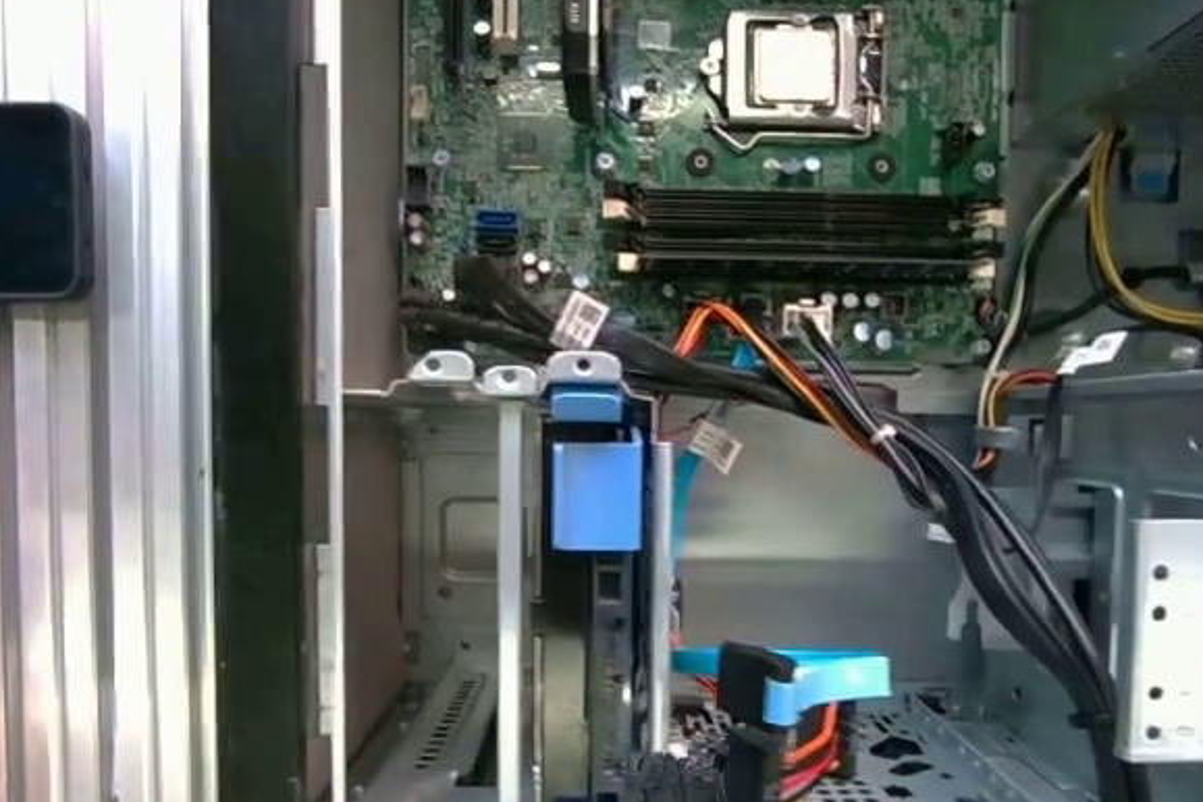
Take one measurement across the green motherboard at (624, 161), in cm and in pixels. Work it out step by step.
True span: about 24.4 cm
Edge pixels: (406, 161), (1000, 161)
Apparent span = 1000 - 406 = 594 px
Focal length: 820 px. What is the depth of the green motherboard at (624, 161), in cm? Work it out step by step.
Depth = focal length * true span / apparent span = 820 * 24.4 / 594 = 33.7 cm
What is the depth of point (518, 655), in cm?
20.4
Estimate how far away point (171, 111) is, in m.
0.342
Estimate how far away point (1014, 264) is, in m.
0.345
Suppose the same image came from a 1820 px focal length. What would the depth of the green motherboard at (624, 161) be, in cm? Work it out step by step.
Depth = focal length * true span / apparent span = 1820 * 24.4 / 594 = 74.8 cm
